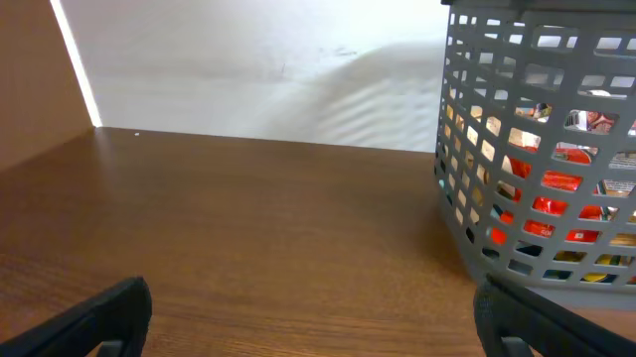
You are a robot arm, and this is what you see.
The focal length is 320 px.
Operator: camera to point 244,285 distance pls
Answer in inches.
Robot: 12.6in
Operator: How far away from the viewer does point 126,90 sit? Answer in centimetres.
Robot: 64.8cm
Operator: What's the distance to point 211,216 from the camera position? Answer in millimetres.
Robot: 419mm
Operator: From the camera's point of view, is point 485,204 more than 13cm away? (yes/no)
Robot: yes
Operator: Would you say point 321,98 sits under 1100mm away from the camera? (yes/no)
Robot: yes
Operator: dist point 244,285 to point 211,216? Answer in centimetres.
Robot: 13.1cm
